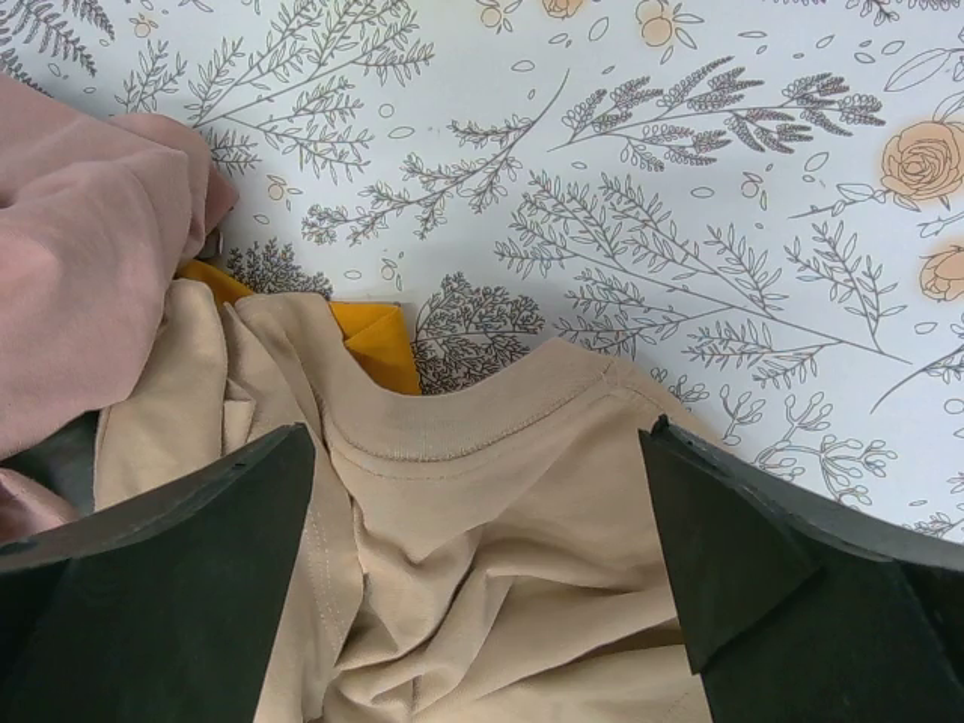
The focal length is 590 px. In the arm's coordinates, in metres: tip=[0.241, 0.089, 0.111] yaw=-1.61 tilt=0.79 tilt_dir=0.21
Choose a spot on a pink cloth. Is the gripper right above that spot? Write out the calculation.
Pink cloth: pixel (112, 202)
Going straight down, the gripper lands at: (522, 399)
Error right in the image ≈ -0.121 m
Error up in the image ≈ 0.066 m
Image right, in the arm's axes = (cos(yaw), sin(yaw)) = (cos(-1.61), sin(-1.61)) = (-0.039, -0.999)
Image up, in the arm's axes = (-sin(yaw), cos(yaw)) = (0.999, -0.039)
Move = error right * image right + error up * image up = -0.121 * (-0.039, -0.999) + 0.066 * (0.999, -0.039) = (0.071, 0.118) m
New position = tip + move = (0.241, 0.089) + (0.071, 0.118) = (0.312, 0.207) m
Distance to move = sqrt(0.071^2 + 0.118^2) = 0.138 m
Lined up (within 0.02 m)? 0.138 >= 0.02, so no
